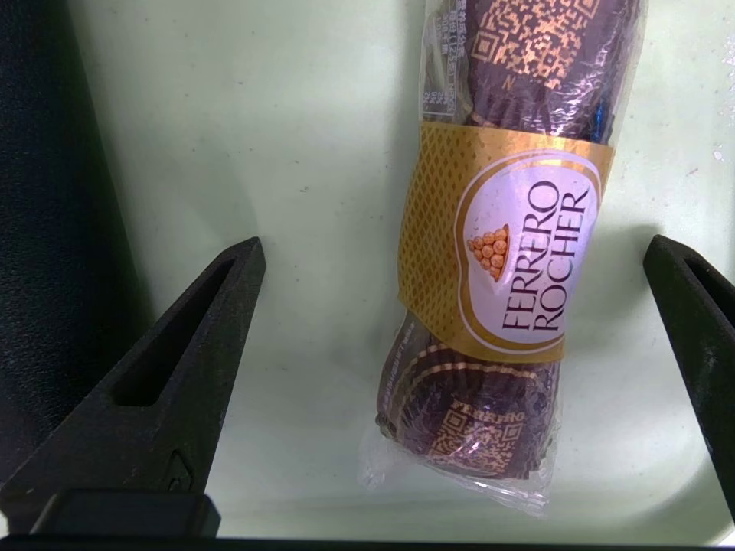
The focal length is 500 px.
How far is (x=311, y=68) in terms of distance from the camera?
114mm

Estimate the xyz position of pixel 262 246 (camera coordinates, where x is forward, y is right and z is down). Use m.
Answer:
(0.124, -0.025, -0.007)

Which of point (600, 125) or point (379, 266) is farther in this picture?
point (379, 266)

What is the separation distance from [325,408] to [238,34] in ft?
0.312

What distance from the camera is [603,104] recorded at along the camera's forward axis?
0.265 feet

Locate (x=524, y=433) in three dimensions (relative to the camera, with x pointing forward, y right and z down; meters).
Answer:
(0.101, 0.033, 0.033)

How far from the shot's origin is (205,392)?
8.7 centimetres

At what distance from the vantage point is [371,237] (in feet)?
0.404

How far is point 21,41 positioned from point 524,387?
0.115 m

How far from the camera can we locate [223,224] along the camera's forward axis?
126mm

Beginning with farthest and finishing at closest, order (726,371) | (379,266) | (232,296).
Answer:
(379,266)
(232,296)
(726,371)

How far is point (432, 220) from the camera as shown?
0.320 ft

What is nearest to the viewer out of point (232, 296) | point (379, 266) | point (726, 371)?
point (726, 371)

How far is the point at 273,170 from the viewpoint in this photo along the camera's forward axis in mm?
122

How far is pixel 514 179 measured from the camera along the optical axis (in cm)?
8.2

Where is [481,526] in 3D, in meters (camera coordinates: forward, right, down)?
(0.142, 0.034, 0.074)

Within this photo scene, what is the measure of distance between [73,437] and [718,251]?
136 millimetres

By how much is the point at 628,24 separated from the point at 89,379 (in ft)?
0.414

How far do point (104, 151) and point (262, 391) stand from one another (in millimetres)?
71

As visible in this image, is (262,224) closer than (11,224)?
No

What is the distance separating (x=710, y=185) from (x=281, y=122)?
102 millimetres

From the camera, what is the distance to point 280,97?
11.7 centimetres

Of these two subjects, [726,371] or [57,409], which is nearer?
[726,371]
